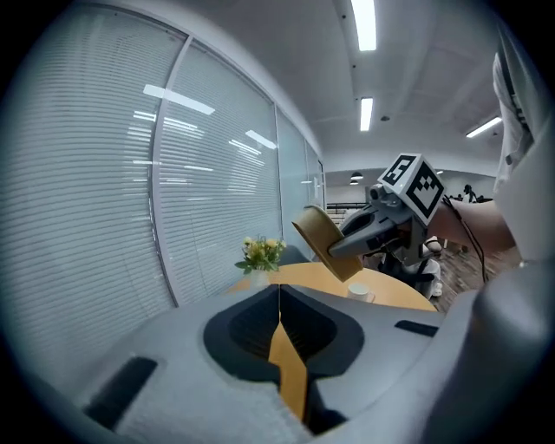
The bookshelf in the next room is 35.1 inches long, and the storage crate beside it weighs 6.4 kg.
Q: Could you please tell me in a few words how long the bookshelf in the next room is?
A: 35.1 inches long
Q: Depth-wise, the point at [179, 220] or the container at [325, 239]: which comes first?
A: the container at [325, 239]
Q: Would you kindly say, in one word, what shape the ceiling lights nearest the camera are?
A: Rectangular
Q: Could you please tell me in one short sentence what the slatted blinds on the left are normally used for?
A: They are normally used to control light and give privacy.
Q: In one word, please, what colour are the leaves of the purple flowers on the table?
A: Green, though the flowers are yellow rather than purple.
